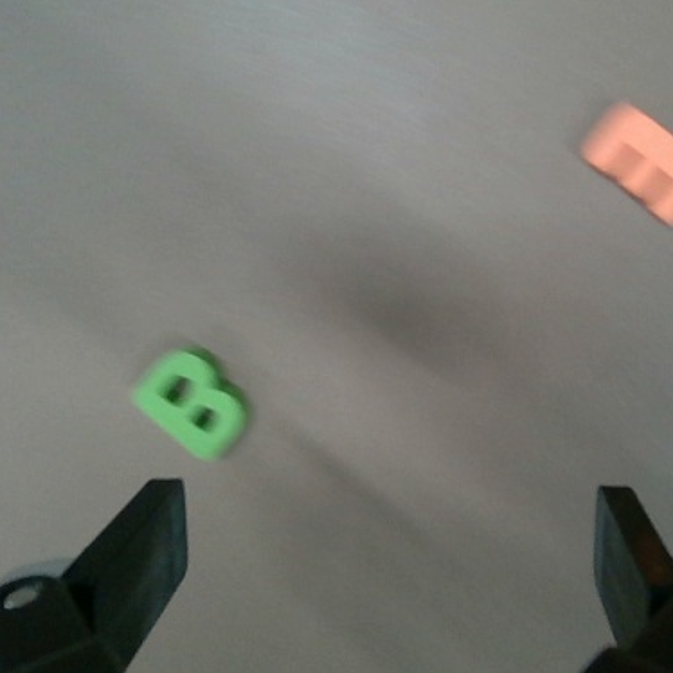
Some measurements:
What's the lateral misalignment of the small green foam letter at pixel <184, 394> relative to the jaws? 68 mm to the left.
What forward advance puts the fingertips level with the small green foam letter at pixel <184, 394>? 53 mm or so.
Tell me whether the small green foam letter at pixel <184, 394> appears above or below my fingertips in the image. In the image, the small green foam letter at pixel <184, 394> is above the fingertips.
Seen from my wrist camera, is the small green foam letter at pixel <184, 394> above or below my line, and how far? Approximately 14 mm up.
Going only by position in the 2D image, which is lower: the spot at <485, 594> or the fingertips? In the 2D image, the spot at <485, 594> appears lower than the fingertips.
